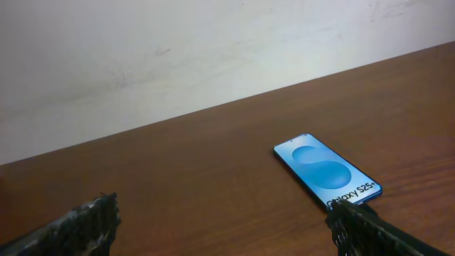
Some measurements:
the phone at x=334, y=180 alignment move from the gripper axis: 14 cm to the right, then 13 cm down.
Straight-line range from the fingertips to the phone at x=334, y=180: 26 cm.
